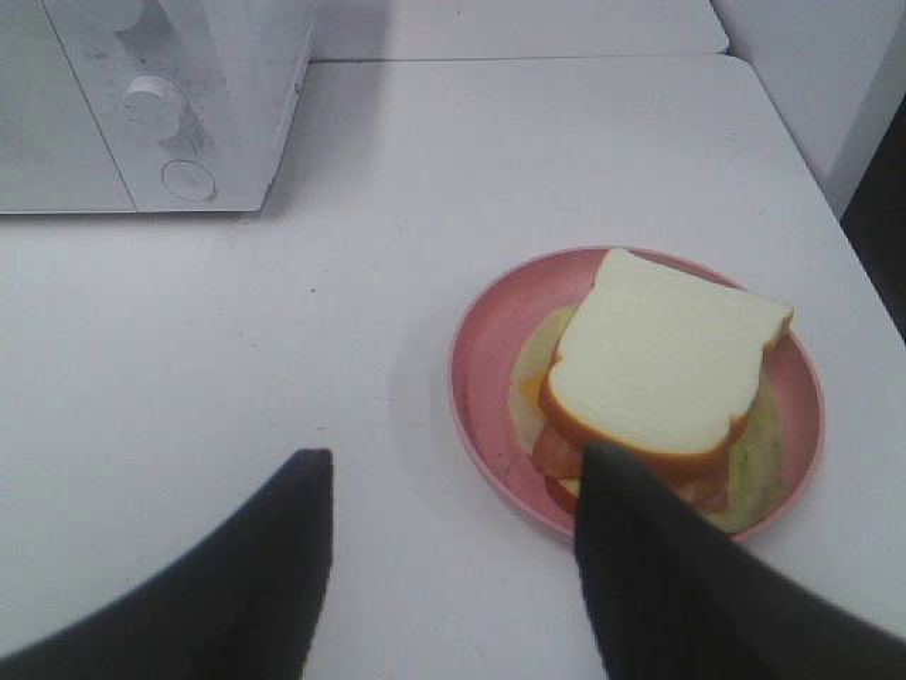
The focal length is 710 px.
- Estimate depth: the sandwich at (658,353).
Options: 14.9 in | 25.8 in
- 14.9 in
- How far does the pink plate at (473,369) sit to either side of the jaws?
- 0.7 in to the right.
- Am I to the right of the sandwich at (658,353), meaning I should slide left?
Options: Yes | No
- No
